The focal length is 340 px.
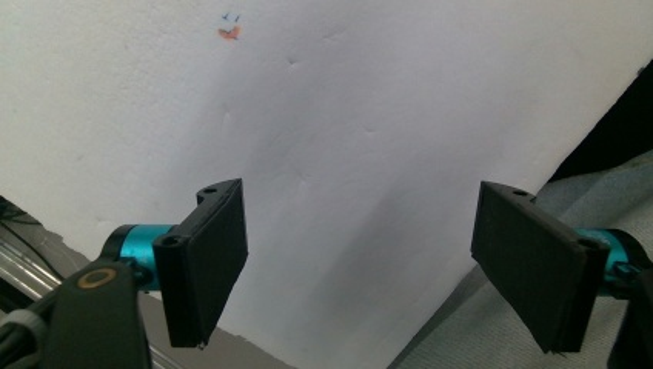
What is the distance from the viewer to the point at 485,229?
7.1cm

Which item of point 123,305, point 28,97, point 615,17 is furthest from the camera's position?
point 28,97

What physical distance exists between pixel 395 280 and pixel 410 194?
0.139 ft

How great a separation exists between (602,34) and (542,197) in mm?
71

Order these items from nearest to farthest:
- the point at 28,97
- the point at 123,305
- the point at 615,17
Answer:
the point at 123,305, the point at 615,17, the point at 28,97

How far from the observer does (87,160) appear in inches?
6.57

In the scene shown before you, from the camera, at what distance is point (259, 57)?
0.147 meters

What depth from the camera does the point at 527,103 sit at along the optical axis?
0.137 metres

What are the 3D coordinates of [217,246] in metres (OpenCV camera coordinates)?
(-0.022, 0.012, 0.067)

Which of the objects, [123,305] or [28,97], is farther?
[28,97]

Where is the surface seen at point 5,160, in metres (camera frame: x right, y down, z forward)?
(-0.168, -0.013, 0.174)

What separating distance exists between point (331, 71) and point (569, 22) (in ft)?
0.311

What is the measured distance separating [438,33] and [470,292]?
118 mm

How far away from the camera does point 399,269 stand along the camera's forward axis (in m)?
0.157

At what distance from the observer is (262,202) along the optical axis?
15.9 cm

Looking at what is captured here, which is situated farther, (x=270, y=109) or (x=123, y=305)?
(x=270, y=109)

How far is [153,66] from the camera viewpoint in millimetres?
153

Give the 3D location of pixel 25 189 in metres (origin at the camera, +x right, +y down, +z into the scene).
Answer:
(-0.159, 0.003, 0.175)

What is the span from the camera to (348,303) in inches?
6.44

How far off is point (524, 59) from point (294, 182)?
4.28 inches

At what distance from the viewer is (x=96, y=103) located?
0.160 m

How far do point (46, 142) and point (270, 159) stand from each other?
117 millimetres
